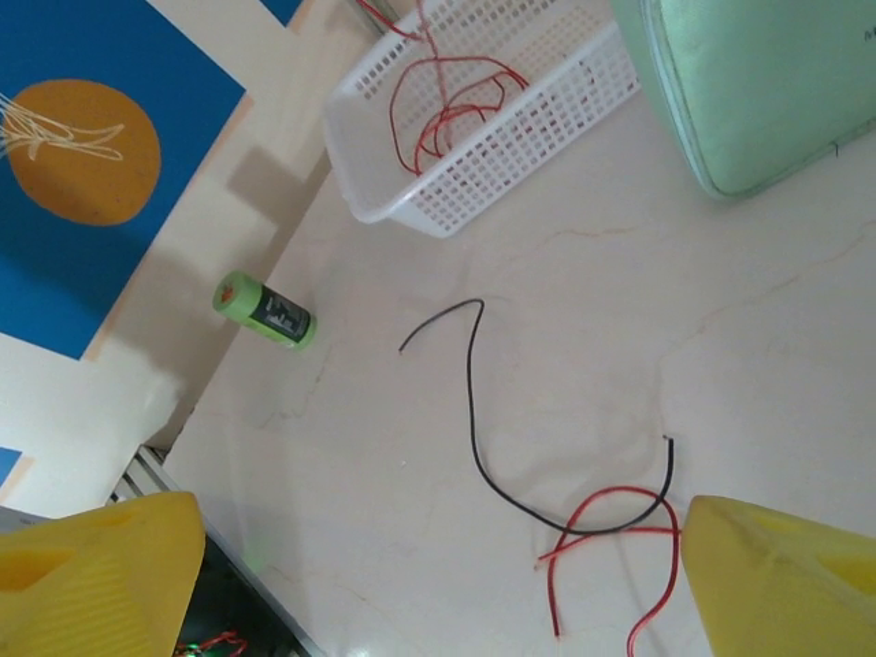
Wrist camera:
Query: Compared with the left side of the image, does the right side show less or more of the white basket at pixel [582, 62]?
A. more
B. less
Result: A. more
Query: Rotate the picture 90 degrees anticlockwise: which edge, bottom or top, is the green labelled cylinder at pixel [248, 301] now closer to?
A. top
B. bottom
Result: B. bottom
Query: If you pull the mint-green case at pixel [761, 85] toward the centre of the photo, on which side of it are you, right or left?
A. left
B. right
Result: A. left
